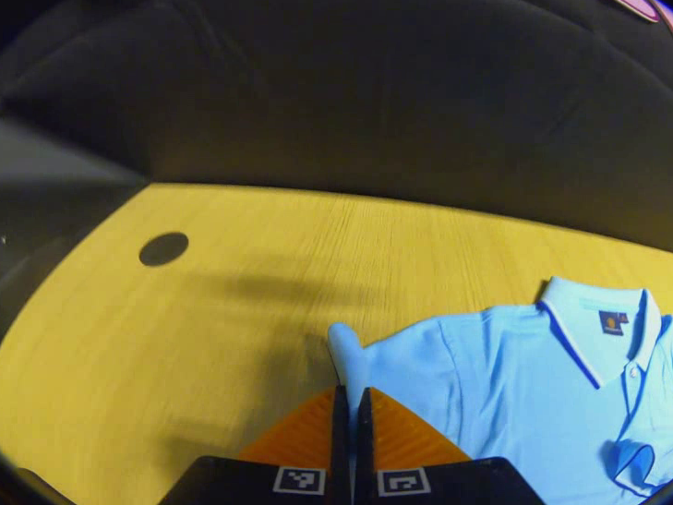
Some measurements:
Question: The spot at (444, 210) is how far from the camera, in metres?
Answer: 0.290m

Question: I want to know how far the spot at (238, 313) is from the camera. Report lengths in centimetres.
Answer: 19.7cm

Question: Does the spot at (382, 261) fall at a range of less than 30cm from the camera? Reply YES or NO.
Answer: YES

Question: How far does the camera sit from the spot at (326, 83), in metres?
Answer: 0.185m

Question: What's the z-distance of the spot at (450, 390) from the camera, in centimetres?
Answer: 14.9cm

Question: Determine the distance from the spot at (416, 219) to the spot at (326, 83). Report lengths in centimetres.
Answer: 16.5cm

